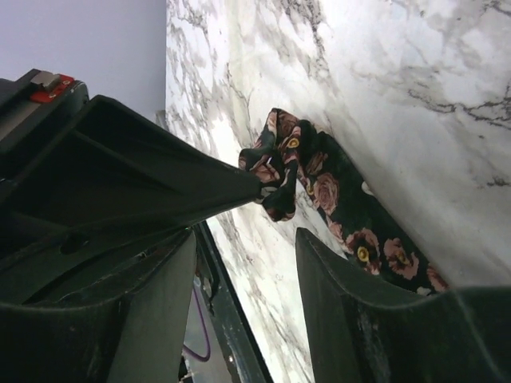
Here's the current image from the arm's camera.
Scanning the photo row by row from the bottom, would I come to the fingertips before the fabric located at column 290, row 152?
yes
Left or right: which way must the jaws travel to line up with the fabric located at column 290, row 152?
right
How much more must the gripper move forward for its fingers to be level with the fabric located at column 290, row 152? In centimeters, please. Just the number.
4
